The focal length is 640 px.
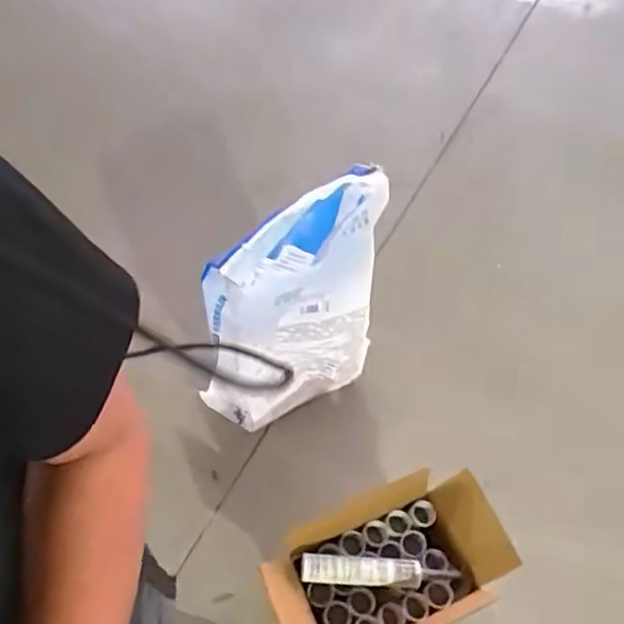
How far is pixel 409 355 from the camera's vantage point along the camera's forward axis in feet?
7.075

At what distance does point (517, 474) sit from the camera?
80.25 inches

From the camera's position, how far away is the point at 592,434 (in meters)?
2.044

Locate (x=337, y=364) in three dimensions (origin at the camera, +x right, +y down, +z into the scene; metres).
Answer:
(0.064, 0.129, 1.580)

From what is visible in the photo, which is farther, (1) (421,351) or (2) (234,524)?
(1) (421,351)

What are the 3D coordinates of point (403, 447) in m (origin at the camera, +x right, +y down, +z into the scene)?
(0.329, 0.489, 2.308)

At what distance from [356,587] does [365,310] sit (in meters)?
0.551

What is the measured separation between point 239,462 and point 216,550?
21.8 cm

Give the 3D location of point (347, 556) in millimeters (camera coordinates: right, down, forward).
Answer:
(67, 464, 1215)

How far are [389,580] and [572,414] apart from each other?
1.080 meters

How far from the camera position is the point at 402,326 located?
2.102 meters

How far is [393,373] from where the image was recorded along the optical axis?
2182 mm

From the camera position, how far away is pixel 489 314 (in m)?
1.978

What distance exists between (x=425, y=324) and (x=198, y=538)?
0.987 m

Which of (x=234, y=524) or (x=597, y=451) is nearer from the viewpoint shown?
(x=234, y=524)

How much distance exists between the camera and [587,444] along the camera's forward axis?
2060 mm

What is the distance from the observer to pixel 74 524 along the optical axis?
16.09 inches

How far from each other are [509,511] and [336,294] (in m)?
1.098

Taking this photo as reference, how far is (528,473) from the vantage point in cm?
201.9

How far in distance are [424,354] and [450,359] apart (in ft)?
0.272

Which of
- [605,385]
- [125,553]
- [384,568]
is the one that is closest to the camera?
[125,553]

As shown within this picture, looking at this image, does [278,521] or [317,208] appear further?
[278,521]

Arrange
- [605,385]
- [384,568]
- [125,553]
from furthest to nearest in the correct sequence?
[605,385], [384,568], [125,553]
